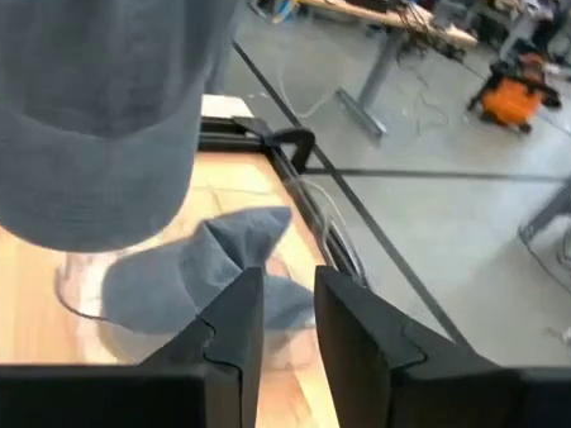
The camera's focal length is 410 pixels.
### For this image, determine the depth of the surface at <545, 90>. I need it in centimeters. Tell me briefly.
The estimated depth of the surface at <545, 90> from the camera is 372.2 cm.

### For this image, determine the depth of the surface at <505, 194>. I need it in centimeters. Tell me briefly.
The estimated depth of the surface at <505, 194> from the camera is 293.5 cm.

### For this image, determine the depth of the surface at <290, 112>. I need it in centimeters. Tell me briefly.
The estimated depth of the surface at <290, 112> from the camera is 279.1 cm.

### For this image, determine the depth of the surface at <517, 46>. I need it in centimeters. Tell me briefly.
The estimated depth of the surface at <517, 46> from the camera is 532.8 cm.

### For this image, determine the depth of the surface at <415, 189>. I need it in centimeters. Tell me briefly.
The estimated depth of the surface at <415, 189> from the camera is 257.5 cm.

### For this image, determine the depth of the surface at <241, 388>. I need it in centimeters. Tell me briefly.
The estimated depth of the surface at <241, 388> from the camera is 6.1 cm.

